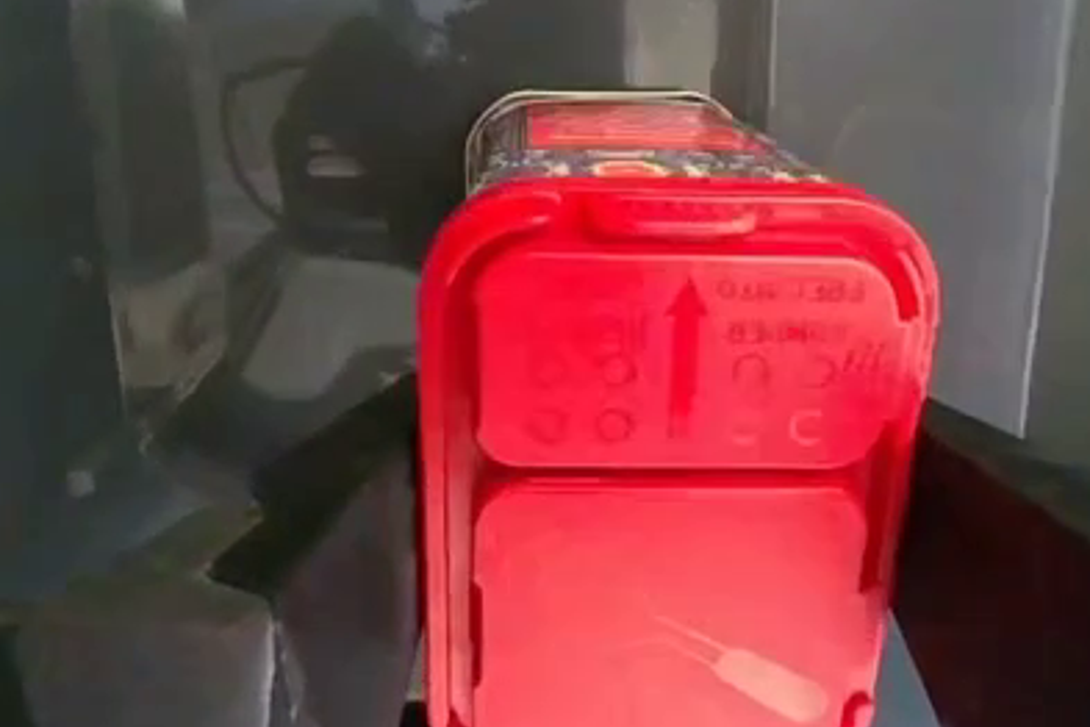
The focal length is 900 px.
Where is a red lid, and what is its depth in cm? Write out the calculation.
Pixel: (672, 478)
Edges: (425, 463), (905, 463)
Size in pixels = 905 - 425 = 480 px
Actual size ≈ 4.5 cm
Depth = focal length * actual size / size in pixels = 900 * 4.5 / 480 = 8.4 cm
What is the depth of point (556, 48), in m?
0.159
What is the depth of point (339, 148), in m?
0.162
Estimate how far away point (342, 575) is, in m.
0.070
